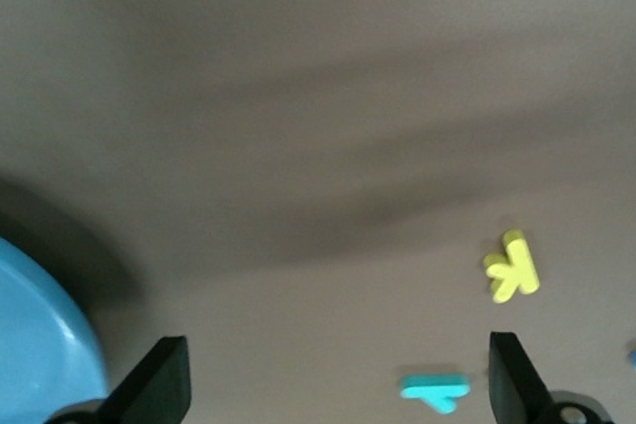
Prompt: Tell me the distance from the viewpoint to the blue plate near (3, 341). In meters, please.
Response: about 0.243 m

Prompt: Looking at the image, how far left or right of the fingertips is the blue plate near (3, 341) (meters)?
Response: left by 0.169 m

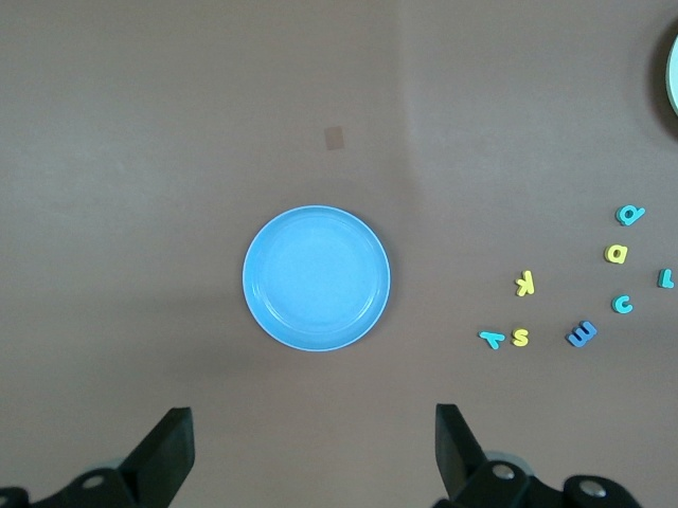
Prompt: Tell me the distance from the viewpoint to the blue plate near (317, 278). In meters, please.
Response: about 0.567 m

